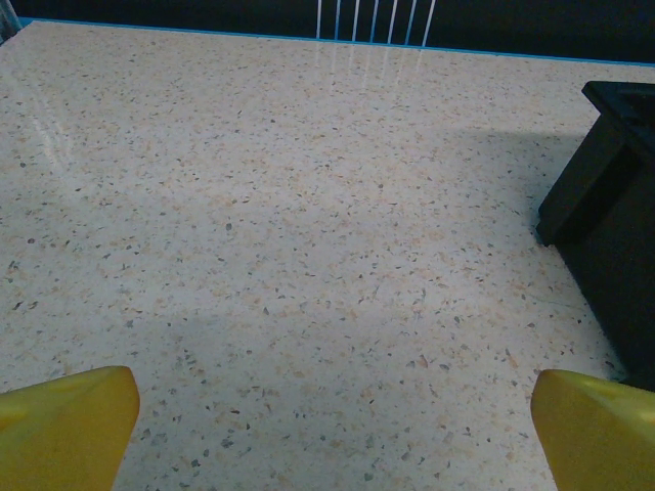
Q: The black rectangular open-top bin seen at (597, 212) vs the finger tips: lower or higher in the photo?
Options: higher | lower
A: higher
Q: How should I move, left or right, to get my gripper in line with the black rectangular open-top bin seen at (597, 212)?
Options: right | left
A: right
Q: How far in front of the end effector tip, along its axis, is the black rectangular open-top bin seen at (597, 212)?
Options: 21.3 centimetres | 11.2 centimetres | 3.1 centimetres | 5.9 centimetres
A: 11.2 centimetres
